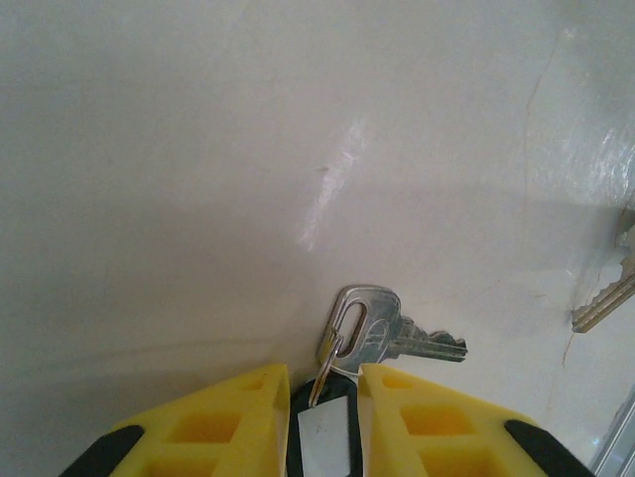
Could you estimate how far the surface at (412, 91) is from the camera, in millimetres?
Estimated at 90 millimetres.
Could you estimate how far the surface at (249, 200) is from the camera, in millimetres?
Estimated at 81 millimetres.
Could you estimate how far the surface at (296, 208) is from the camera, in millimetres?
Estimated at 86 millimetres.
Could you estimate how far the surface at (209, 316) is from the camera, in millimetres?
Estimated at 85 millimetres.
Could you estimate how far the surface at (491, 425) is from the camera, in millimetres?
Estimated at 62 millimetres.
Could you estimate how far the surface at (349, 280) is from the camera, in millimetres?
Estimated at 98 millimetres.
